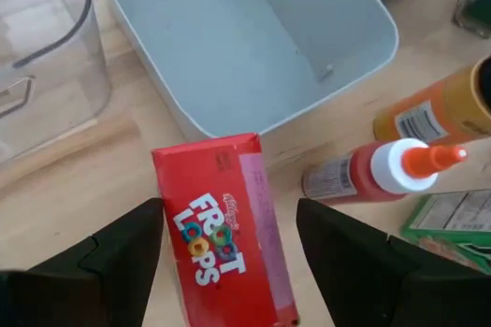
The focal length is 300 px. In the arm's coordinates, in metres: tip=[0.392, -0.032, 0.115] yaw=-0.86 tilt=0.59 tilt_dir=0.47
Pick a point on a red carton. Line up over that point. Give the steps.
Red carton: at (213, 182)
Going straight down, the gripper lands at: (232, 214)
Gap right in the picture ≈ -0.009 m
Gap up in the picture ≈ 0.010 m
Picture right, in the arm's axes = (cos(yaw), sin(yaw)) = (cos(-0.86), sin(-0.86)) = (0.652, -0.758)
Picture up, in the arm's axes = (-sin(yaw), cos(yaw)) = (0.758, 0.652)
Move = gap right × picture right + gap up × picture up = -0.009 × (0.652, -0.758) + 0.010 × (0.758, 0.652) = (0.002, 0.013) m
Target = tip + move = (0.392, -0.032) + (0.002, 0.013) = (0.394, -0.019) m
Length of the move = √(0.002² + 0.013²) = 0.013 m
Lined up to begin with (within 0.02 m)? 0.013 < 0.02, so yes
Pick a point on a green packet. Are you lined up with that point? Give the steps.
Green packet: at (452, 227)
Going straight down, the gripper lands at: (232, 214)
Gap right in the picture ≈ 0.168 m
Gap up in the picture ≈ -0.004 m
Picture right, in the arm's axes = (cos(yaw), sin(yaw)) = (cos(-0.86), sin(-0.86)) = (0.652, -0.758)
Picture up, in the arm's axes = (-sin(yaw), cos(yaw)) = (0.758, 0.652)
Move = gap right × picture right + gap up × picture up = 0.168 × (0.652, -0.758) + (-0.004) × (0.758, 0.652) = (0.107, -0.130) m
Target = tip + move = (0.392, -0.032) + (0.107, -0.130) = (0.499, -0.162) m
Length of the move = √(0.107² + (-0.130)²) = 0.168 m
Lined up (within 0.02 m)? 0.168 ≥ 0.02, so no
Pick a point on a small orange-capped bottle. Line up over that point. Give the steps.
Small orange-capped bottle: at (390, 169)
Going straight down, the gripper lands at: (232, 214)
Gap right in the picture ≈ 0.088 m
Gap up in the picture ≈ 0.024 m
Picture right, in the arm's axes = (cos(yaw), sin(yaw)) = (cos(-0.86), sin(-0.86)) = (0.652, -0.758)
Picture up, in the arm's axes = (-sin(yaw), cos(yaw)) = (0.758, 0.652)
Move = gap right × picture right + gap up × picture up = 0.088 × (0.652, -0.758) + 0.024 × (0.758, 0.652) = (0.076, -0.051) m
Target = tip + move = (0.392, -0.032) + (0.076, -0.051) = (0.468, -0.083) m
Length of the move = √(0.076² + (-0.051)²) = 0.092 m
Lined up to begin with (within 0.02 m)? 0.092 ≥ 0.02, so no
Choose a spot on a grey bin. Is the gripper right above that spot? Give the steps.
Grey bin: at (252, 54)
Going straight down, the gripper lands at: (232, 214)
Gap right in the picture ≈ 0.050 m
Gap up in the picture ≈ 0.139 m
Picture right, in the arm's axes = (cos(yaw), sin(yaw)) = (cos(-0.86), sin(-0.86)) = (0.652, -0.758)
Picture up, in the arm's axes = (-sin(yaw), cos(yaw)) = (0.758, 0.652)
Move = gap right × picture right + gap up × picture up = 0.050 × (0.652, -0.758) + 0.139 × (0.758, 0.652) = (0.138, 0.053) m
Target = tip + move = (0.392, -0.032) + (0.138, 0.053) = (0.530, 0.021) m
Length of the move = √(0.138² + 0.053²) = 0.148 m
Lined up (within 0.02 m)? 0.148 ≥ 0.02, so no
